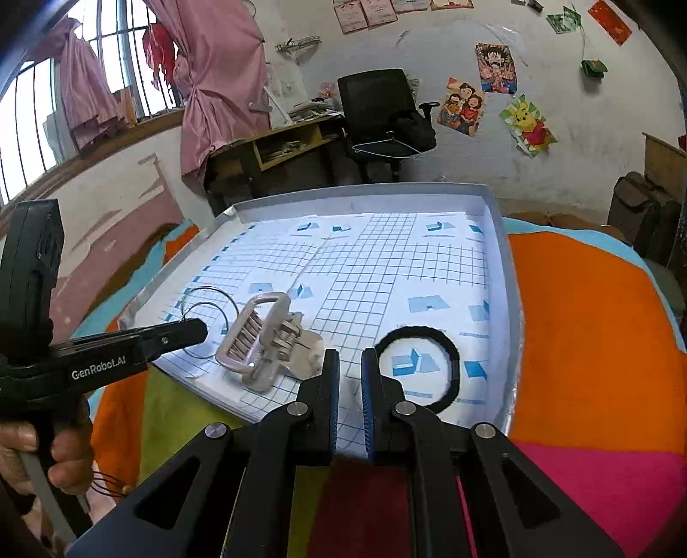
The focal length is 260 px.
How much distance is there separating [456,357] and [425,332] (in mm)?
26

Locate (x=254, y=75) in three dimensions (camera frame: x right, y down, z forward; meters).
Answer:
(-0.527, -1.233, 1.078)

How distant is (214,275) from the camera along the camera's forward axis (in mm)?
269

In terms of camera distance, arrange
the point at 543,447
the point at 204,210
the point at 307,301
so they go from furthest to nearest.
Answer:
the point at 204,210
the point at 307,301
the point at 543,447

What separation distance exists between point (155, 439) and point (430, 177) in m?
2.014

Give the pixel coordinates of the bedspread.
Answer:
(593,326)

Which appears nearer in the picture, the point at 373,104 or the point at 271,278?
the point at 271,278

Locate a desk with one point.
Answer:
(275, 159)

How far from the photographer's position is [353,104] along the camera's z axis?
52.88 inches

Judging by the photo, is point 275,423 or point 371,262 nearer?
point 275,423

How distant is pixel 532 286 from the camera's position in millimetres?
161

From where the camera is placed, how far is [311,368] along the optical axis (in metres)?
0.146

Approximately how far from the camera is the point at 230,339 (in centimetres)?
15.0

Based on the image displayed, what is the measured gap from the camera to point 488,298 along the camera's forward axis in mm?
159

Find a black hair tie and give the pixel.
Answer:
(419, 369)

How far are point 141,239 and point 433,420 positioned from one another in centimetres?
115.3

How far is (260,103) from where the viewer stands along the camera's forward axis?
1.187 metres

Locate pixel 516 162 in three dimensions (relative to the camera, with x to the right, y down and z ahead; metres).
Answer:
(1.177, -0.870, 1.372)

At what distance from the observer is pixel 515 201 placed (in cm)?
153.9

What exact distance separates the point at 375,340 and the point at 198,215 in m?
1.215
